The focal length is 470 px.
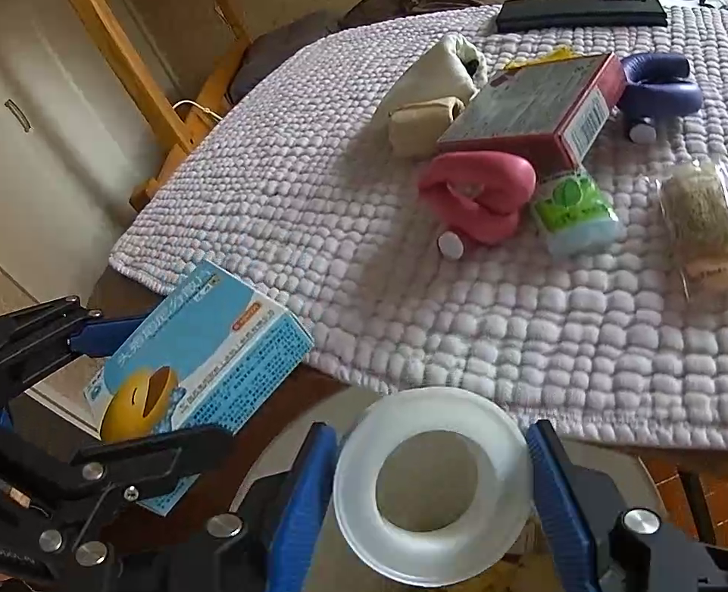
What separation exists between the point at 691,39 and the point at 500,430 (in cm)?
39.4

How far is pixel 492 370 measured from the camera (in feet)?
0.614

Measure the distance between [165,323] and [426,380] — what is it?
0.418 ft

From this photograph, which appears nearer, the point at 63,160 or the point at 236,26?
the point at 63,160

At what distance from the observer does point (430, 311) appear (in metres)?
0.219

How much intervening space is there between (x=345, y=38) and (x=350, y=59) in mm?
94

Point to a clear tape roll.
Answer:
[434,485]

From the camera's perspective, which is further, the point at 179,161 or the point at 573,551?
the point at 179,161

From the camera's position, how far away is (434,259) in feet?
0.783

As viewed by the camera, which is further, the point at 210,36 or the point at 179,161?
the point at 210,36

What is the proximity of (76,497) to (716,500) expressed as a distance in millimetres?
1059

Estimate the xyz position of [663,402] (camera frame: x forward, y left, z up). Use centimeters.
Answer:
(14.6, -11.2, -4.0)

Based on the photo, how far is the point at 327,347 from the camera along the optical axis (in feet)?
0.762

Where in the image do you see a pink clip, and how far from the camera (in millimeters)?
[476, 193], 217 millimeters

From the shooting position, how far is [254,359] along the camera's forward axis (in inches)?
7.36

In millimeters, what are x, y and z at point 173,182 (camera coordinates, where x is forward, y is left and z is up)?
(458, 204, 120)

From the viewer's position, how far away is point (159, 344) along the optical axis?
8.07 inches

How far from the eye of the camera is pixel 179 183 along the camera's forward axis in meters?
0.450

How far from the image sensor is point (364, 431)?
4.35 inches
